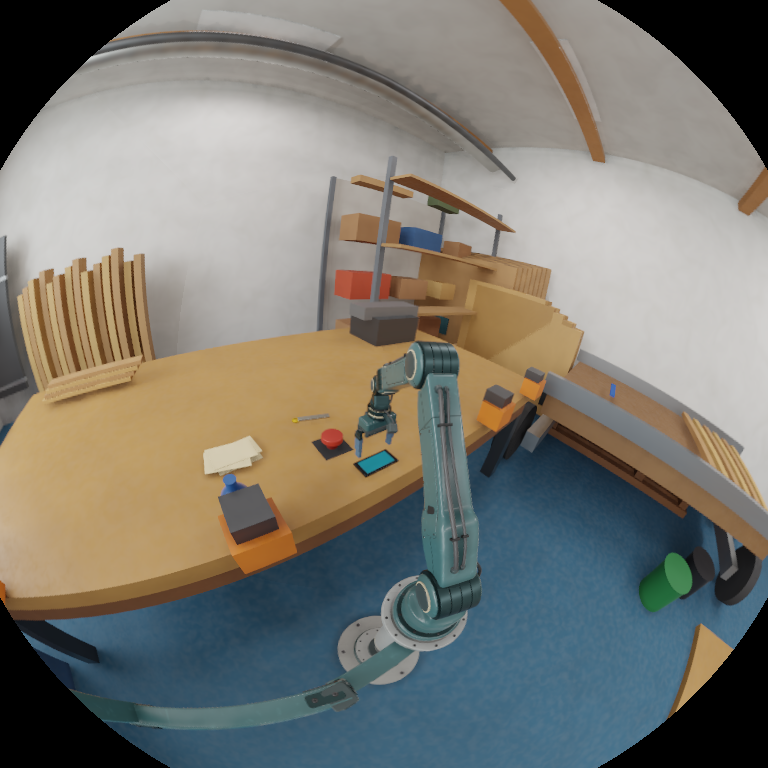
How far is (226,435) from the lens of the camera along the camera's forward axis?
844 mm

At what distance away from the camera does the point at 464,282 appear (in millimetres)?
3685

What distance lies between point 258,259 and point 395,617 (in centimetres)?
367.4

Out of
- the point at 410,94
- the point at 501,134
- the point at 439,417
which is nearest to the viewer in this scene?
the point at 439,417

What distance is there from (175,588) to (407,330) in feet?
6.628

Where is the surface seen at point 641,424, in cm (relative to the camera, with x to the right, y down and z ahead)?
(168.7, 26.5, 113.5)

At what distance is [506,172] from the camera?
2.803 meters

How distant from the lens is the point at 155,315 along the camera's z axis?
2300mm

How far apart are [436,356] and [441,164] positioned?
18.475 ft

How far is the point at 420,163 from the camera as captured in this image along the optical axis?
142.44 inches

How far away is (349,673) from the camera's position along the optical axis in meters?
0.265

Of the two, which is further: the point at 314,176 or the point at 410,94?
the point at 314,176

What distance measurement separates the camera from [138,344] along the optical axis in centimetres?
185.2

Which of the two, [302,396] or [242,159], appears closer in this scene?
[302,396]

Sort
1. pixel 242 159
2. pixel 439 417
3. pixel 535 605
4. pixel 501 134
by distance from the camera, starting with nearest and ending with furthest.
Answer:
1. pixel 439 417
2. pixel 535 605
3. pixel 242 159
4. pixel 501 134

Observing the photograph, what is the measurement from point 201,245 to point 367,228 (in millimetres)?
2019

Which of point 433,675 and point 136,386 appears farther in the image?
point 136,386

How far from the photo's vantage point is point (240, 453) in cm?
76.0

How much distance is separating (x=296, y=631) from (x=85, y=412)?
1496 mm

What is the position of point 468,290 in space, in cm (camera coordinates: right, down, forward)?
(115.6, -127.9, 334.5)

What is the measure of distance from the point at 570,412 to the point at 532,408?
421 millimetres

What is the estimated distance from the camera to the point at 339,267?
3.350 metres

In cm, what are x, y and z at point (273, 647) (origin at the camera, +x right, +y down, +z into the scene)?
(-51.8, 123.6, 71.8)
